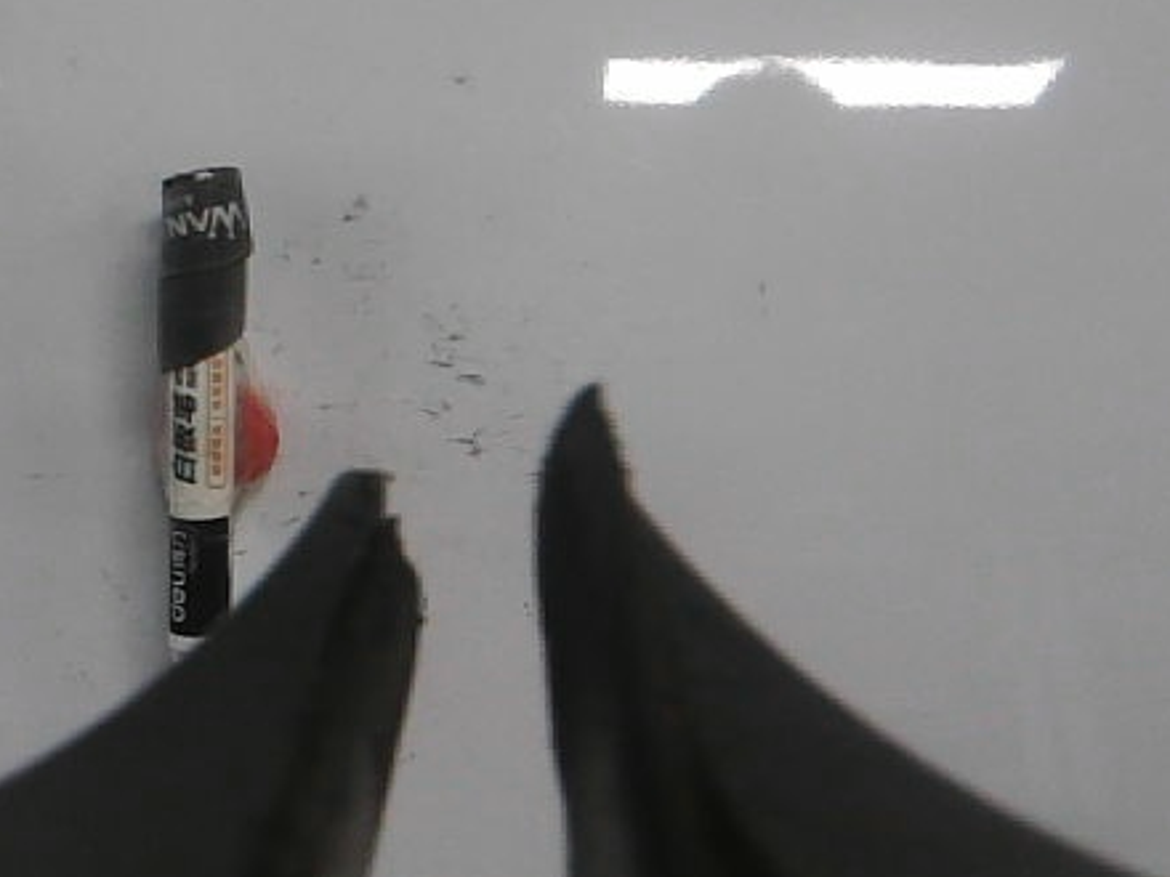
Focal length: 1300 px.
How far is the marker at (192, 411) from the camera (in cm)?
30.7
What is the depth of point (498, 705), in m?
0.336
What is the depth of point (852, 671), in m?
0.331
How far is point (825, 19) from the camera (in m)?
0.315
